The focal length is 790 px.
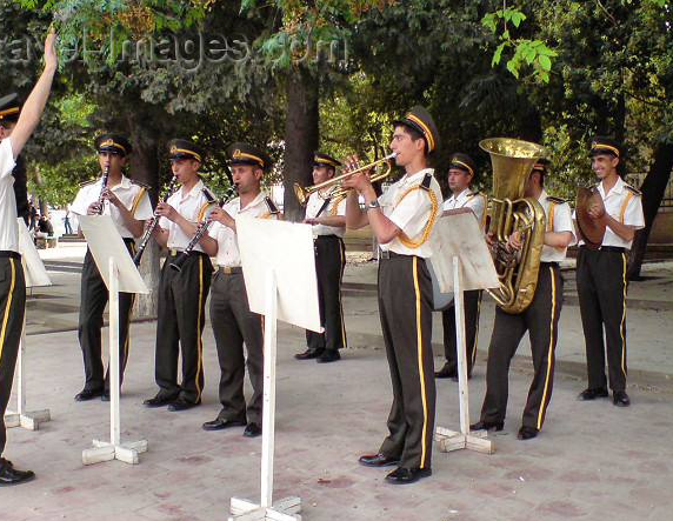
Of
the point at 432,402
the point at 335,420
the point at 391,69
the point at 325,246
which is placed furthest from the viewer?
the point at 391,69

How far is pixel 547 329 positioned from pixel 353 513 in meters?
2.13

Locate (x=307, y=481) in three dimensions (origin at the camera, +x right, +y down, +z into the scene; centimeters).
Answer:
(-17, 127, 458)

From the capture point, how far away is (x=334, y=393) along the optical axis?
6849 mm

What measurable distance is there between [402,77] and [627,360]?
487 cm

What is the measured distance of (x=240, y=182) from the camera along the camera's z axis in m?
5.75

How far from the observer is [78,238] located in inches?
1590

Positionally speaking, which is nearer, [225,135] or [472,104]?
[472,104]

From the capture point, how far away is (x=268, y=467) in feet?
13.0

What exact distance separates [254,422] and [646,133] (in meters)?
12.8

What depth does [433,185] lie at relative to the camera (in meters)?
4.63

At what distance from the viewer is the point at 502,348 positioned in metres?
5.61

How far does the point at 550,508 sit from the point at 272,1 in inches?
261

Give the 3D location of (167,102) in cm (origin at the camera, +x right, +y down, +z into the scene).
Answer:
(-215, -201, 999)

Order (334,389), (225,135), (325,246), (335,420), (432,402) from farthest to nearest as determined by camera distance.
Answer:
(225,135)
(325,246)
(334,389)
(335,420)
(432,402)

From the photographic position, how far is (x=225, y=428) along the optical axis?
5.68 metres

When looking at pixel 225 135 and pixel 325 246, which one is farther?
pixel 225 135

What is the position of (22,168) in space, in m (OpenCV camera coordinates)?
(-3.68, -1.08, 9.15)

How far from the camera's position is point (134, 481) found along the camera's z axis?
15.0 ft

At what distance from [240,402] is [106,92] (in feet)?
19.0

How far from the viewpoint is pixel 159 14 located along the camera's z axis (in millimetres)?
7339

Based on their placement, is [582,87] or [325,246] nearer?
[325,246]

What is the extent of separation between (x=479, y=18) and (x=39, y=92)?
7.84 metres
